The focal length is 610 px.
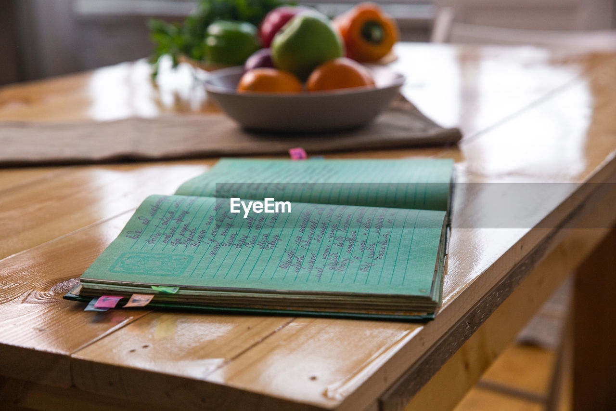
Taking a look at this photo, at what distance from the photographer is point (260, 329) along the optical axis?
0.38 m

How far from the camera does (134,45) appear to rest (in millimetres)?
3469

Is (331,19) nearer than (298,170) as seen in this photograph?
No

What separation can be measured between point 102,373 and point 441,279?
22 centimetres

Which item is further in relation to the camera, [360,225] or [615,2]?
[615,2]

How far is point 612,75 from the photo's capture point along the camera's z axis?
121 cm

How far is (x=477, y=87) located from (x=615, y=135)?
0.37m

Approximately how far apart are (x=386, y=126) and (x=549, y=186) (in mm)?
295

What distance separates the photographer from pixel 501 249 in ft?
1.57

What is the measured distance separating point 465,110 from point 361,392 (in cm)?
76

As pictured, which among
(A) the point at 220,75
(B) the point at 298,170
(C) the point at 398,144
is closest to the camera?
(B) the point at 298,170

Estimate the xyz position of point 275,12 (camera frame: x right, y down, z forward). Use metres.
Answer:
(-0.06, -0.35, 1.11)

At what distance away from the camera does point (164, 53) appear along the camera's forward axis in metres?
1.22

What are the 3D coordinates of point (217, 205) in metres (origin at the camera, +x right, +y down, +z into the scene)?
(-0.08, 0.00, 0.53)

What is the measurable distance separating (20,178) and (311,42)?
0.42 m

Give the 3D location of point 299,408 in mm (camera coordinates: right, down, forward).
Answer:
(-4, 100, 303)

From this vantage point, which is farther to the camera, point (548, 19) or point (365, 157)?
point (548, 19)

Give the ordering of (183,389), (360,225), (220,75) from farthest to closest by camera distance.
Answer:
(220,75)
(360,225)
(183,389)

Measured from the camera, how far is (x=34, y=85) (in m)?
1.37

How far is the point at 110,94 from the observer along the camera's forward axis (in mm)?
1230

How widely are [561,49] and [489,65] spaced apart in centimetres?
29

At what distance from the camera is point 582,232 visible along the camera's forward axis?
2.63 ft

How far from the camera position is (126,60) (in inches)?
138
